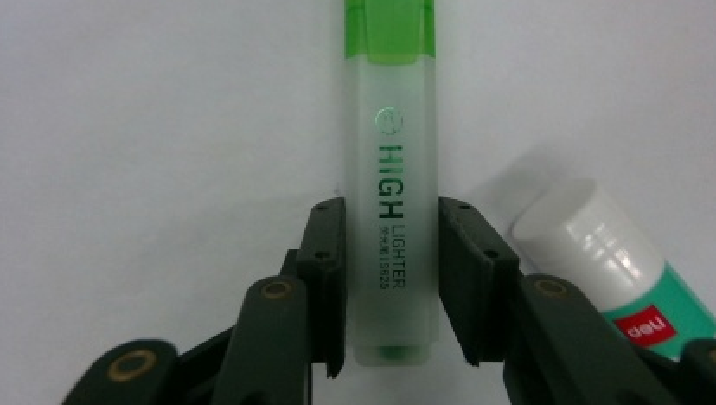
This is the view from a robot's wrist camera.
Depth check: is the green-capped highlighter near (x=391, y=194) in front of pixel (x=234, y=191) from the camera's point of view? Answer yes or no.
Yes.

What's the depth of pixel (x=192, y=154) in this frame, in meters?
0.111 meters.

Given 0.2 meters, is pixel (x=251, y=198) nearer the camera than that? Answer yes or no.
Yes.

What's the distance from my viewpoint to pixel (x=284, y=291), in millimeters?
66 millimeters.

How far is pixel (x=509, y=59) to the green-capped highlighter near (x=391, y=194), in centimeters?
6.4 centimeters.

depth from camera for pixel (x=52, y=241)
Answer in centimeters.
11.0 centimeters.

